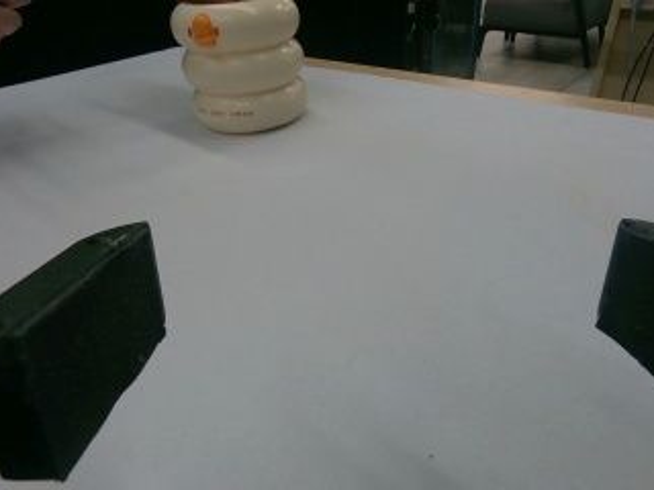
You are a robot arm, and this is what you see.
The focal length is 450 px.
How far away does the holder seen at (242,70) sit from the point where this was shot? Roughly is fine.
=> 35 cm
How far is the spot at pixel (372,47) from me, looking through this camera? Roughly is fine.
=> 146 cm
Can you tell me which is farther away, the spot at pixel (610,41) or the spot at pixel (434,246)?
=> The spot at pixel (610,41)
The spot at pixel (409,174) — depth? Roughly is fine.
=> 30 cm
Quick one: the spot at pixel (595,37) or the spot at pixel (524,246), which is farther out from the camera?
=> The spot at pixel (595,37)
